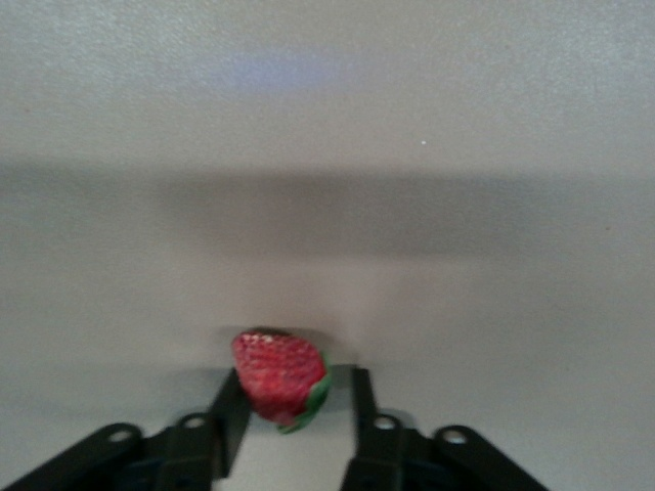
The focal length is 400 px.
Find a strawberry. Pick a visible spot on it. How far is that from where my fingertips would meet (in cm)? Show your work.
Where the fingertips would meet: pixel (304, 391), depth ≈ 16.4 cm
Strawberry: pixel (285, 378), depth ≈ 13.5 cm
Forward = object depth - fingertip depth = 13.5 - 16.4 = -2.9 cm
Right of the fingertips ≈ -0.5 cm
Down from the fingertips ≈ -1.5 cm
Total distance = sqrt(forward^2 + right^2 + down^2) = sqrt((-2.9)^2 + (-0.5)^2 + (-1.5)^2) = 3.3 cm
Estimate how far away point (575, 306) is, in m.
0.157
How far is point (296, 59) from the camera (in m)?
0.123
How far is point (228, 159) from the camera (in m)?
0.131
